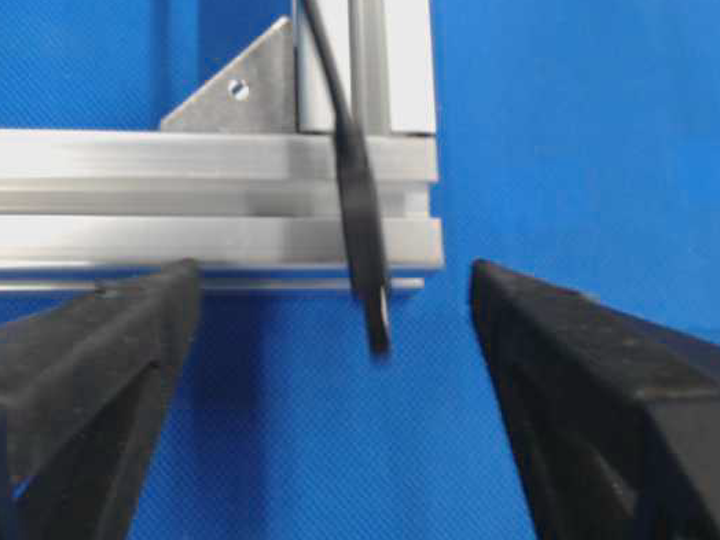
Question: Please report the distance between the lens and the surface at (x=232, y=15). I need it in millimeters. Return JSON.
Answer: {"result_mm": 225}

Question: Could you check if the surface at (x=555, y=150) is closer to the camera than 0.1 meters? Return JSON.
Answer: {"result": false}

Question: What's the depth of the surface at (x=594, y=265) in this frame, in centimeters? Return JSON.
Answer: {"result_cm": 22.5}

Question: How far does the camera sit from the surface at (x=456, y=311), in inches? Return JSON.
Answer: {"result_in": 8.5}

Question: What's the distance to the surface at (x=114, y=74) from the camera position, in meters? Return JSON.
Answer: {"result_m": 0.215}

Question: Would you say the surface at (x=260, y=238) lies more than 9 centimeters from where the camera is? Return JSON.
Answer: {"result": true}

